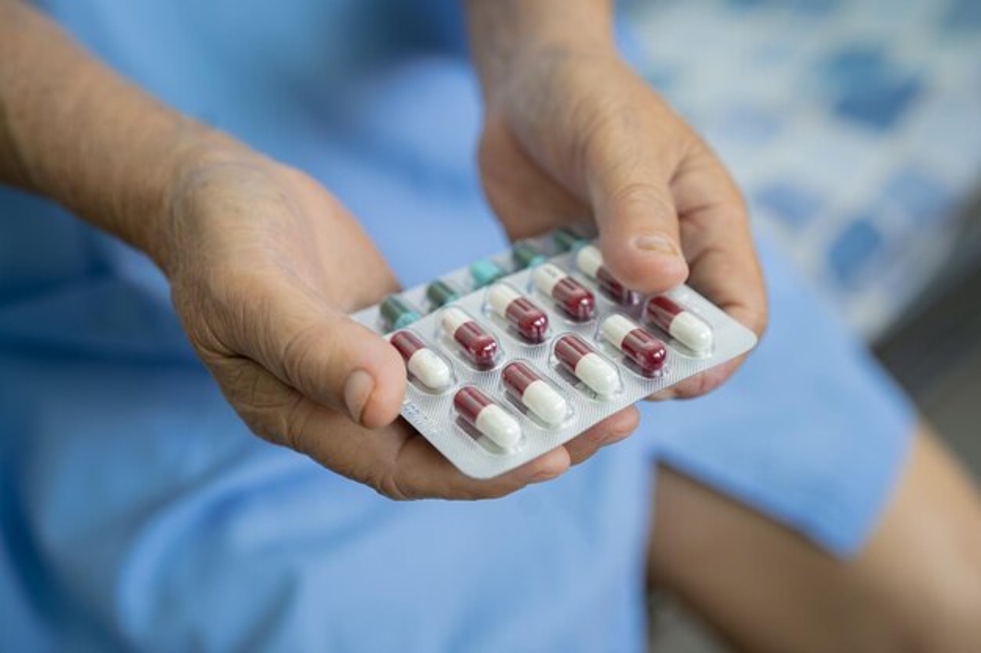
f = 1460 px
1. Would a ruler show the pill blister pack seen at column 541, row 348 as wider than 3 centimeters?
yes
2. Actual length of the pill blister pack seen at column 541, row 348, please. Give it in centimeters.
around 9 centimeters
3. What's the depth to the pill blister pack seen at column 541, row 348 in centimeters?
around 39 centimeters
4. Tell me the actual length of the pill seen at column 488, row 417. Give it in centimeters.
around 2 centimeters
